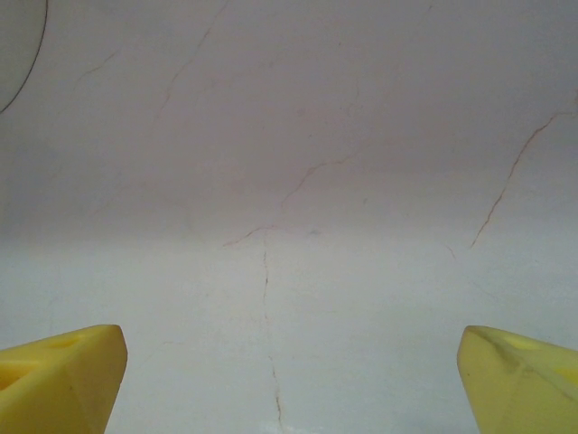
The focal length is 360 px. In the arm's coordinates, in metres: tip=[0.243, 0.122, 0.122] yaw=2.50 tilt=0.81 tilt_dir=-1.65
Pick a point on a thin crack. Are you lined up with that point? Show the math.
Thin crack: pixel (535, 135)
Spot straight below the gripper: (392, 315)
Offset right in the picture ≈ 0.073 m
Offset up in the picture ≈ 0.087 m
Picture right, in the arm's axes = (cos(yaw), sin(yaw)) = (cos(2.50), sin(2.50)) = (-0.801, 0.598)
Picture up, in the arm's axes = (-sin(yaw), cos(yaw)) = (-0.598, -0.801)
Move = offset right × picture right + offset up × picture up = 0.073 × (-0.801, 0.598) + 0.087 × (-0.598, -0.801) = (-0.110, -0.026) m
Goal = tip + move = (0.243, 0.122) + (-0.110, -0.026) = (0.133, 0.096) m
Distance to move = √((-0.110)² + (-0.026)²) = 0.113 m
Lined up (within 0.02 m)? 0.113 ≥ 0.02, so no
